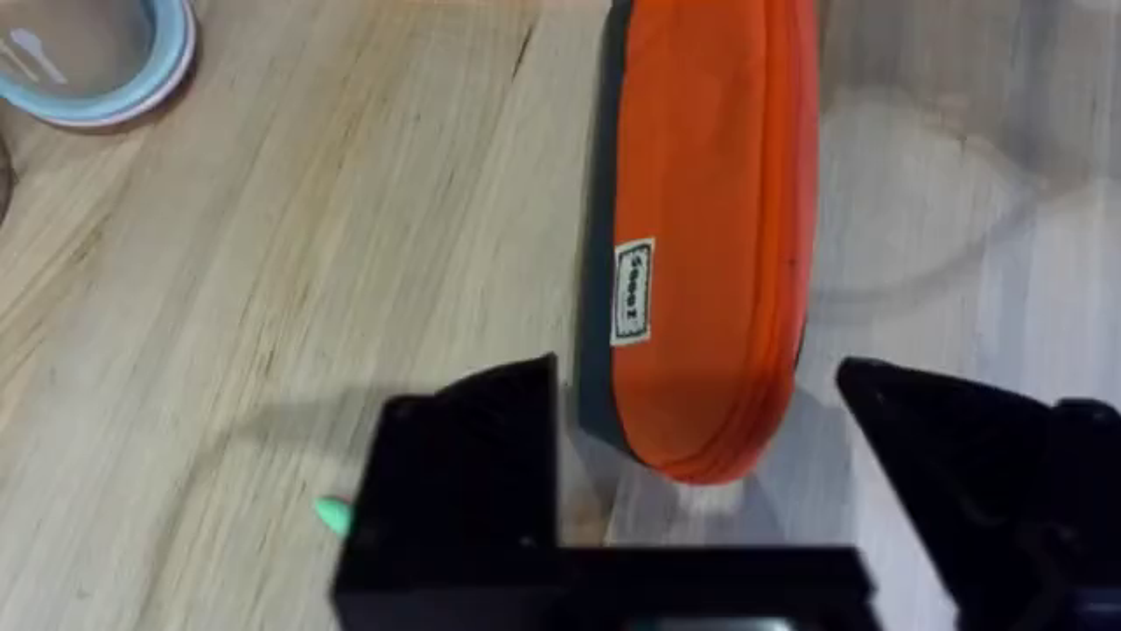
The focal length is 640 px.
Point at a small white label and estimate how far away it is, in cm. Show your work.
Location: (636, 251)
Edges: (630, 343), (635, 240)
Apparent span = √((635 − 630)² + (343 − 240)²) = 103 px
Real span ≈ 3.7 cm
Distance = focal length × real span ÷ apparent span = 640 × 3.7 ÷ 103 = 23.0 cm
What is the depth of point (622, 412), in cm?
22.3
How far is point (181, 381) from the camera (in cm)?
24.7
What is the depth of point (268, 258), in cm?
26.0
